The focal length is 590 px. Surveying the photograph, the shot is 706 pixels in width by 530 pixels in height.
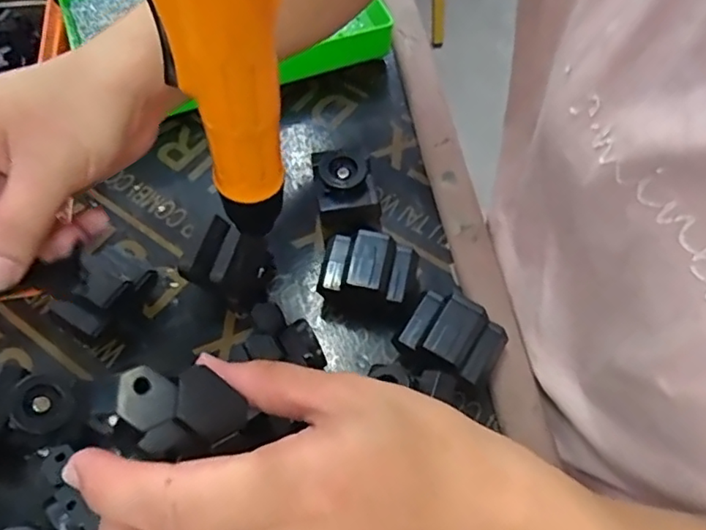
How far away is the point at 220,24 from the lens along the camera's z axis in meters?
0.20

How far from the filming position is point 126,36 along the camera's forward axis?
25.3 centimetres

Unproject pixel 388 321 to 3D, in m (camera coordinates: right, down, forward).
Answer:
(0.024, 0.037, 0.383)

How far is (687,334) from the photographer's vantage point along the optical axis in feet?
0.72

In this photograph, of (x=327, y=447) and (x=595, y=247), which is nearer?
(x=327, y=447)

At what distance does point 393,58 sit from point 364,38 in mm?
41

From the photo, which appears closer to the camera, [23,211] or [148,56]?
[23,211]

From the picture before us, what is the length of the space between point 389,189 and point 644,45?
0.737 feet

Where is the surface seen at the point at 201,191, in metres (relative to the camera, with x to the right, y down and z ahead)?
(-0.112, -0.055, 0.437)

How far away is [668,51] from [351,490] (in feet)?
0.63

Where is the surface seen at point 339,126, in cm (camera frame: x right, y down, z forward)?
(-1.0, -11.0, 46.6)

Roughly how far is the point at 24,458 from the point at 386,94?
0.36 m

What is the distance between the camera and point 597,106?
0.25m

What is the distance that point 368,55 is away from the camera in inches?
18.88

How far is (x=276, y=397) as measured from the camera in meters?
0.20

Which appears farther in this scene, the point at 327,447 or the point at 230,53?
the point at 230,53

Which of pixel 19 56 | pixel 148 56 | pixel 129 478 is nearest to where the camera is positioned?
pixel 129 478

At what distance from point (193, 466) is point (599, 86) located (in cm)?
21.7

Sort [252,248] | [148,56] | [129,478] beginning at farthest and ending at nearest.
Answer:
[252,248] → [148,56] → [129,478]

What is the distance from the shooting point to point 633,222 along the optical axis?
245 mm

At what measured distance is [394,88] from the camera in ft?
1.58

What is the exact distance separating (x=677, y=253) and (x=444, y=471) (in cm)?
12.7

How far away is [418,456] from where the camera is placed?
0.18 meters
